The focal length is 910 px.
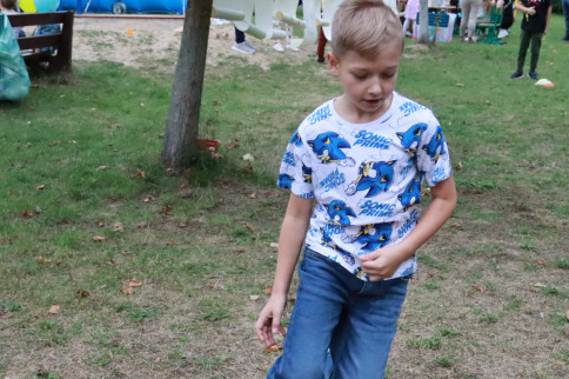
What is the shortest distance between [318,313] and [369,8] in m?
1.12

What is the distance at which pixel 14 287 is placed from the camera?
594 cm

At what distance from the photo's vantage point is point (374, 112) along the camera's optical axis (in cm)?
329

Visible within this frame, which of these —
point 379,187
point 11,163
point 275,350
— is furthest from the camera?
point 11,163

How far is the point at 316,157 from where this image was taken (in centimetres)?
331

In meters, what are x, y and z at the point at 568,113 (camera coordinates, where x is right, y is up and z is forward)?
(3.83, 1.02, 12.27)

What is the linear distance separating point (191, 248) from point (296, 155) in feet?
11.8

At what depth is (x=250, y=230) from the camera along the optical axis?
733 cm

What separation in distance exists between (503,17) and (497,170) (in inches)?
578

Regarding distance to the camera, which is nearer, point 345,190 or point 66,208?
point 345,190

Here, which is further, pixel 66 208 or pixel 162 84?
pixel 162 84

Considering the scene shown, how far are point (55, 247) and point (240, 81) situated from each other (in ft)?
25.1

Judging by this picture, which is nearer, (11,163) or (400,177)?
(400,177)

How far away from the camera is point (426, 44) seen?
775 inches

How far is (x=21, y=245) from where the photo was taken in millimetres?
6759

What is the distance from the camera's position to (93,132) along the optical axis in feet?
34.1

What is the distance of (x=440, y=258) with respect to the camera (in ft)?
21.9

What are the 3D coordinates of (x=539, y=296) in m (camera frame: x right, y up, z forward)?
(1.68, -0.70, 5.93)

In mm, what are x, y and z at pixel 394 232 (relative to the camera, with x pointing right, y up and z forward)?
(403, -158, 3328)

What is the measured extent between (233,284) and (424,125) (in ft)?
10.1

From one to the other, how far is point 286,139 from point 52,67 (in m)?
4.64

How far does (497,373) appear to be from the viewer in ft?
15.7

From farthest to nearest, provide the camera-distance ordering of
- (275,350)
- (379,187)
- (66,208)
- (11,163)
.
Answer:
(11,163) → (66,208) → (275,350) → (379,187)
